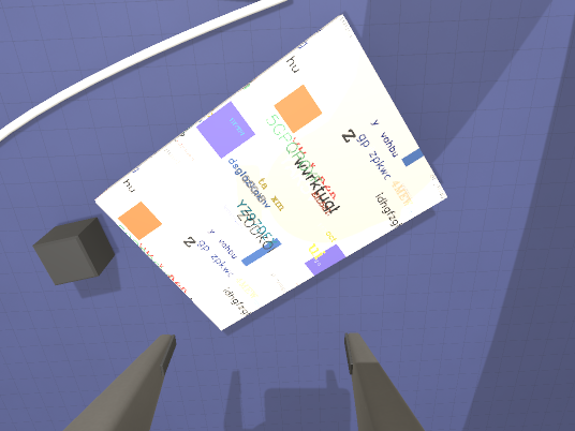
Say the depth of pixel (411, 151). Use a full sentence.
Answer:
The camera's distance to pixel (411, 151) comes out to 228 mm.
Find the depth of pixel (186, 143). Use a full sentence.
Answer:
In this image, the depth of pixel (186, 143) is roughly 226 mm.
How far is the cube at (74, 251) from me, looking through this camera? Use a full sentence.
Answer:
In camera coordinates, the cube at (74, 251) has a depth of 244 mm.
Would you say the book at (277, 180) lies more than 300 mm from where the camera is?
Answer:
No
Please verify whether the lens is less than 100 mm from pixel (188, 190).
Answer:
No
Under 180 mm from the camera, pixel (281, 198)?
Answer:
No
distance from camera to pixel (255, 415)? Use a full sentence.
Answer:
From the viewpoint of this photo, pixel (255, 415) is 342 mm away.
